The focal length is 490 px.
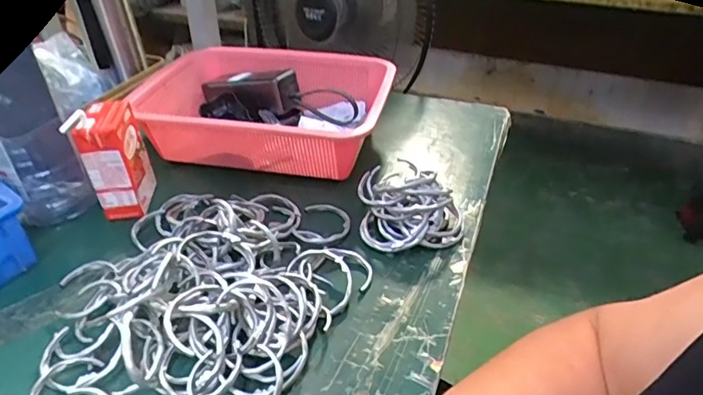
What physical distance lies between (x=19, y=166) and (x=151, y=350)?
0.247 meters

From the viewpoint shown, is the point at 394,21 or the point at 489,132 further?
the point at 394,21

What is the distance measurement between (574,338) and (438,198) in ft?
0.651

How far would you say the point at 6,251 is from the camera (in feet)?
1.453

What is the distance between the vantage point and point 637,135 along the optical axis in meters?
1.801

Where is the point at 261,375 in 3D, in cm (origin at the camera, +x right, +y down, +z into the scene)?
(-6.7, 13.1, 36.4)

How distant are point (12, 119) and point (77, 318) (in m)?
0.218

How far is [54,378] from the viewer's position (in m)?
0.371

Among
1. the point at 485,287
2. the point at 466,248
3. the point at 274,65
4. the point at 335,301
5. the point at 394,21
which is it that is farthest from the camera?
the point at 485,287

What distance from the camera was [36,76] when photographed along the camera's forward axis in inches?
19.23

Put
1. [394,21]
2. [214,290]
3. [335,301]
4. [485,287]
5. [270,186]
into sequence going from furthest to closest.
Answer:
[485,287] → [394,21] → [270,186] → [335,301] → [214,290]

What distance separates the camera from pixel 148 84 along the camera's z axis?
61.4cm

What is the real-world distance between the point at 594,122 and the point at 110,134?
1.913m

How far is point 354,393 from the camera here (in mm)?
357

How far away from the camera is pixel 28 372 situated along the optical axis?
37.7cm

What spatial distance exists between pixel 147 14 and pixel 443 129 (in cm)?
160.0

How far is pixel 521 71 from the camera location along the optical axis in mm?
1697

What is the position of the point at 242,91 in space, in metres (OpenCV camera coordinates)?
(-0.137, -0.134, 0.620)

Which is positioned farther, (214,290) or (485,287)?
(485,287)

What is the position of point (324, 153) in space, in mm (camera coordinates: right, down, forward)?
(-28, -47, 523)

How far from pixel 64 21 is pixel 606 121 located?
183.1cm

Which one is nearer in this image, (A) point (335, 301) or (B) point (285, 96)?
(A) point (335, 301)

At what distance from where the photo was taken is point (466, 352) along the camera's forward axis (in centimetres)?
116.9
